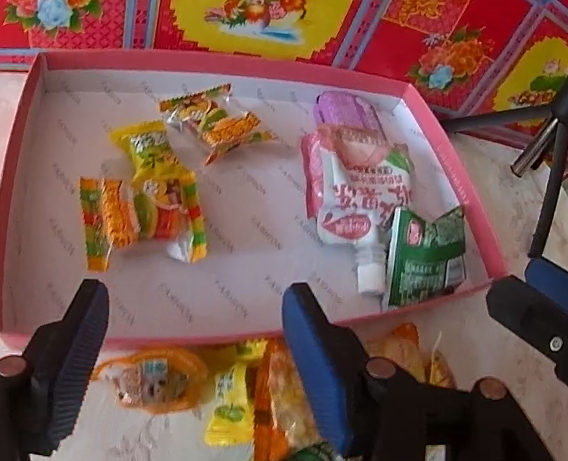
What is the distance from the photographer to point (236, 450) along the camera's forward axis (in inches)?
6.00

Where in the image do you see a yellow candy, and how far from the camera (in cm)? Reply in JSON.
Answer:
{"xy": [229, 406], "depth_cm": 14.5}

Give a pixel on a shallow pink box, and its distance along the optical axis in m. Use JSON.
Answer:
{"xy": [15, 160], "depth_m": 0.153}

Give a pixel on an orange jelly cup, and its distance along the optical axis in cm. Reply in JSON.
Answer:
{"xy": [154, 384], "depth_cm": 13.8}

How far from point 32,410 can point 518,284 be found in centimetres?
16.2

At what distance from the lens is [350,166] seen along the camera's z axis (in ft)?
0.716

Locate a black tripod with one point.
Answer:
[560,128]

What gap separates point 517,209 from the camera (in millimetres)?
330

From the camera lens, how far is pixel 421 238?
8.07 inches

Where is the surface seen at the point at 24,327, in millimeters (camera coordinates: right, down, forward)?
(-107, 45, 140)

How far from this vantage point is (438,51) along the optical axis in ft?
0.886

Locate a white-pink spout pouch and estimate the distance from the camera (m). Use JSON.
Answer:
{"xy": [359, 192], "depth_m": 0.210}

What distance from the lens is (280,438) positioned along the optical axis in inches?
5.33

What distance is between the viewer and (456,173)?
0.872 ft

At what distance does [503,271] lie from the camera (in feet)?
0.746

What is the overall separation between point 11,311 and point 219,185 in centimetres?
12.7

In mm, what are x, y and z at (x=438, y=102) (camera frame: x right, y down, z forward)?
(141, -107, 320)

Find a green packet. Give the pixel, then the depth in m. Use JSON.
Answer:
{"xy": [430, 257], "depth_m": 0.203}

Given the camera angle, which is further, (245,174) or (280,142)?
(280,142)

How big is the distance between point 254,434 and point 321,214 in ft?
0.381

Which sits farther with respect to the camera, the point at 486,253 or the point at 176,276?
the point at 486,253

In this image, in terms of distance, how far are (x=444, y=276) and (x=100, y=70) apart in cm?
23.4

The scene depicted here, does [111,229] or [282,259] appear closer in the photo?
[111,229]
